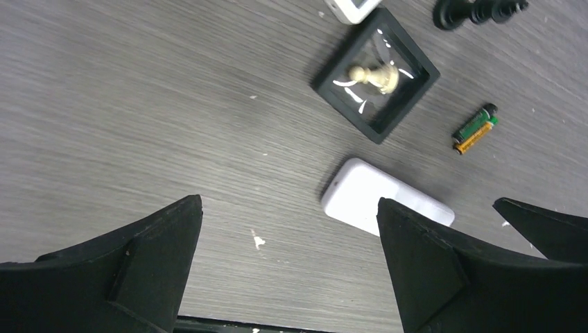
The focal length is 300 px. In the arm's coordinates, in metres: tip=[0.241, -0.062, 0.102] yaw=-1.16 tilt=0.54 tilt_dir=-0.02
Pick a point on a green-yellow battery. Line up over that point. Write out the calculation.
Green-yellow battery: pixel (489, 110)
Going straight down, the gripper lands at: (260, 147)
Error right in the picture ≈ 0.199 m
Error up in the picture ≈ 0.023 m
Picture right, in the arm's axes = (cos(yaw), sin(yaw)) = (cos(-1.16), sin(-1.16)) = (0.399, -0.917)
Picture up, in the arm's axes = (-sin(yaw), cos(yaw)) = (0.917, 0.399)
Move = error right · picture right + error up · picture up = 0.199 · (0.399, -0.917) + 0.023 · (0.917, 0.399) = (0.100, -0.173) m
Goal = tip + move = (0.241, -0.062) + (0.100, -0.173) = (0.341, -0.235) m
Length of the move = √(0.100² + (-0.173)²) = 0.200 m
Lined up to begin with (within 0.02 m)? 0.200 ≥ 0.02, so no
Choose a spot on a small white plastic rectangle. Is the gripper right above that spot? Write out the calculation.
Small white plastic rectangle: pixel (362, 184)
Going straight down, the gripper lands at: (260, 147)
Error right in the picture ≈ 0.081 m
Error up in the picture ≈ -0.033 m
Picture right, in the arm's axes = (cos(yaw), sin(yaw)) = (cos(-1.16), sin(-1.16)) = (0.399, -0.917)
Picture up, in the arm's axes = (-sin(yaw), cos(yaw)) = (0.917, 0.399)
Move = error right · picture right + error up · picture up = 0.081 · (0.399, -0.917) + (-0.033) · (0.917, 0.399) = (0.002, -0.087) m
Goal = tip + move = (0.241, -0.062) + (0.002, -0.087) = (0.243, -0.149) m
Length of the move = √(0.002² + (-0.087)²) = 0.087 m
Lined up (within 0.02 m)? 0.087 ≥ 0.02, so no
